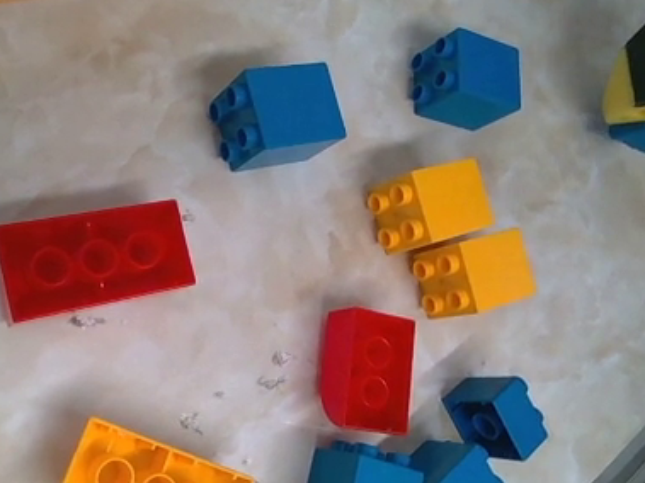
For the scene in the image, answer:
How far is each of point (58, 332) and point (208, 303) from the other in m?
0.059

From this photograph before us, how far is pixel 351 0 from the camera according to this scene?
1.083 feet

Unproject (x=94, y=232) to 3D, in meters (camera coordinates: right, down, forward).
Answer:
(-0.077, -0.003, 0.221)

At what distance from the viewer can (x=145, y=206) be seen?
0.756ft

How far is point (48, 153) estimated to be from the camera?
23.8 centimetres

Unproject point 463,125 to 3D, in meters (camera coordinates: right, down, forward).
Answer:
(0.070, -0.058, 0.347)

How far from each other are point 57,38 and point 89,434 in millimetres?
148

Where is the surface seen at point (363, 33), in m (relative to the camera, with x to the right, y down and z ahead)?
(0.019, -0.099, 0.330)

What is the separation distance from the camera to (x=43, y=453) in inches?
8.51

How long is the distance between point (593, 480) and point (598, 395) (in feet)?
0.146

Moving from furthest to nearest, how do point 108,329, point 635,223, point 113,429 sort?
1. point 635,223
2. point 108,329
3. point 113,429

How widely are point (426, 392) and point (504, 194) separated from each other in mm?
116

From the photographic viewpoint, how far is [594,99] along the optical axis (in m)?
0.415

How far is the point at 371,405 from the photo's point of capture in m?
0.264

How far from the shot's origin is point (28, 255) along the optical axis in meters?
0.207

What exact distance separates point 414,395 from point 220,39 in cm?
17.7

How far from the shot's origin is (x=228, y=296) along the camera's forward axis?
0.265 m

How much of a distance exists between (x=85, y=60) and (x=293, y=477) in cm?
18.3

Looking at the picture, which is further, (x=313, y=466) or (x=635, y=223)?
(x=635, y=223)

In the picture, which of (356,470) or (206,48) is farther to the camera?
(206,48)

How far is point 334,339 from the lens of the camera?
274 mm

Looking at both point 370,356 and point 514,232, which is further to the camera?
point 514,232

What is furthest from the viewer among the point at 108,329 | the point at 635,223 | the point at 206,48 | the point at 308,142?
the point at 635,223
